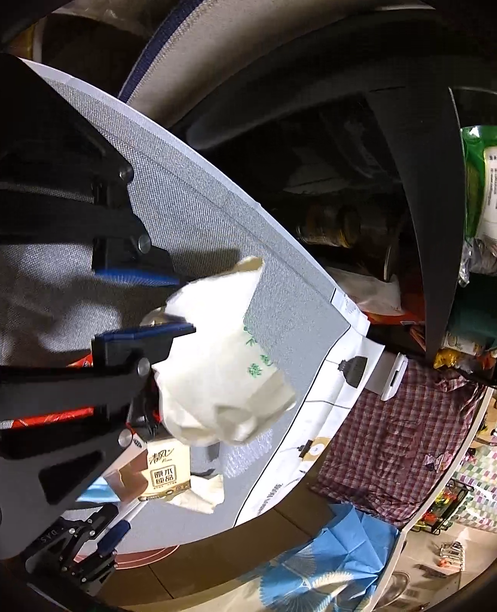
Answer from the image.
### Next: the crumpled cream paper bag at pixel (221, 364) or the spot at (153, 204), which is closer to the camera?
the spot at (153, 204)

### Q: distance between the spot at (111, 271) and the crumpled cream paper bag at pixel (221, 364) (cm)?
10.1 cm

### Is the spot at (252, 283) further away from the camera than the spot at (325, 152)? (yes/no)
no

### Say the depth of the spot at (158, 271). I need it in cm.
8.8 cm

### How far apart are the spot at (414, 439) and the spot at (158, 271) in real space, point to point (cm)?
119.2 cm

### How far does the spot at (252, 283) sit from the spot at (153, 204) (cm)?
7.8 cm

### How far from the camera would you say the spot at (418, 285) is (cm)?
48.6 cm

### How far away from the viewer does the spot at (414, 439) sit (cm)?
73.2 cm

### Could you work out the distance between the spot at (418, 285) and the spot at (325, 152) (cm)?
42.2 cm

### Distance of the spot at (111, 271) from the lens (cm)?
6.5 cm

